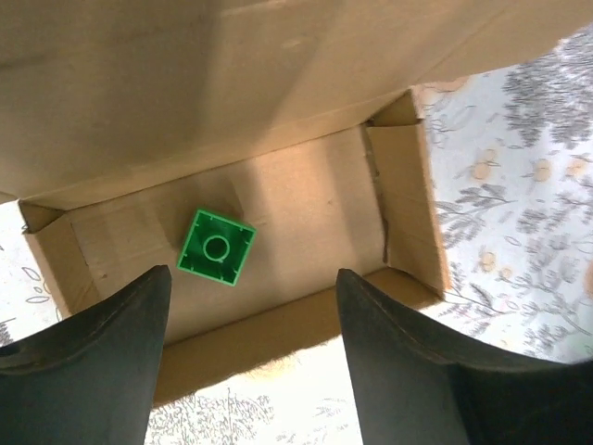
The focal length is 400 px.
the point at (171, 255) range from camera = 22 centimetres
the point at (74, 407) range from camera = 7 centimetres
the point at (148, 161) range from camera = 16 centimetres
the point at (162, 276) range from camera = 13 centimetres
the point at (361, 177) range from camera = 24 centimetres
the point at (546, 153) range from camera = 28 centimetres
